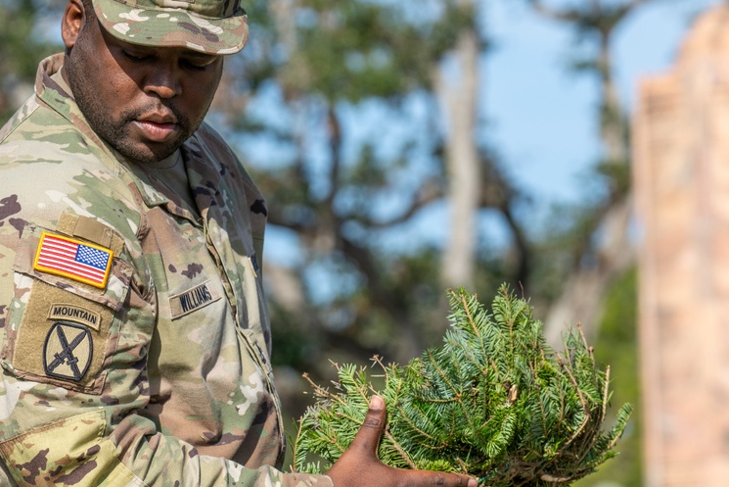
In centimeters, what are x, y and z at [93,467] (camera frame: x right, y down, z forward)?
(-40, 33, 365)

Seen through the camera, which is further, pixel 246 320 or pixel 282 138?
pixel 282 138

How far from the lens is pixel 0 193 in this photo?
3852 millimetres

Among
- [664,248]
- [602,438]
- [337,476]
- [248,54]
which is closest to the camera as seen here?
[337,476]

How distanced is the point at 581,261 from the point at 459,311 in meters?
26.4

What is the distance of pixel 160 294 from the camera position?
4.04 metres

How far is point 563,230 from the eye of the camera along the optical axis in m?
33.0

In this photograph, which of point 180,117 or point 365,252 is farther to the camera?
point 365,252

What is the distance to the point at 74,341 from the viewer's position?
12.1ft

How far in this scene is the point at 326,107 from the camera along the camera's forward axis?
2677cm

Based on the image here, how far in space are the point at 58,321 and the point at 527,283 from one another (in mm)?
27780

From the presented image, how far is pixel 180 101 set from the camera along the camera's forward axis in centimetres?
419

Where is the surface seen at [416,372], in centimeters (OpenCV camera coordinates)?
(9, 22, 433)

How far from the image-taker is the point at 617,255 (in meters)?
30.1

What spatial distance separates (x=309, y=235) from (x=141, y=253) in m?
24.7

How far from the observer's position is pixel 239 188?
16.5ft

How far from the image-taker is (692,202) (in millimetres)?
20504

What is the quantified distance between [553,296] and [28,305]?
99.6 ft

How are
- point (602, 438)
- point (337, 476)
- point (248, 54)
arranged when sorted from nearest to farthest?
point (337, 476), point (602, 438), point (248, 54)

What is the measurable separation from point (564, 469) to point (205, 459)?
0.93 metres

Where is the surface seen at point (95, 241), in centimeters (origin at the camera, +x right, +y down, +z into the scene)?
(-41, 0, 378)

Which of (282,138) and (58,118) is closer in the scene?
(58,118)

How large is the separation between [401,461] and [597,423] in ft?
1.54
